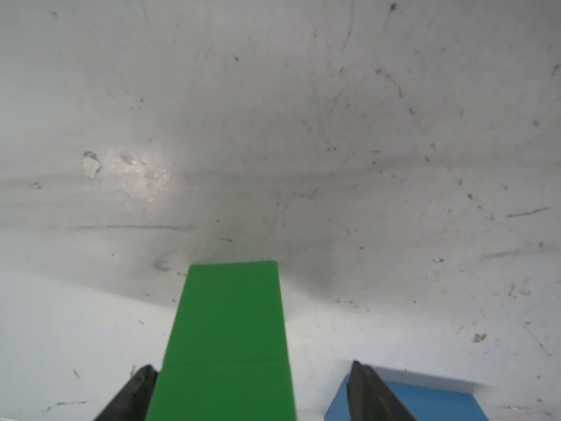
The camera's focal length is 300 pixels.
[INFO] vertical error from the tool axis to the blue lego brick at pixel x=447, y=412, wrist view: 0.041 metres down
[INFO] L/R of the blue lego brick at pixel x=447, y=412 w.r.t. gripper: right
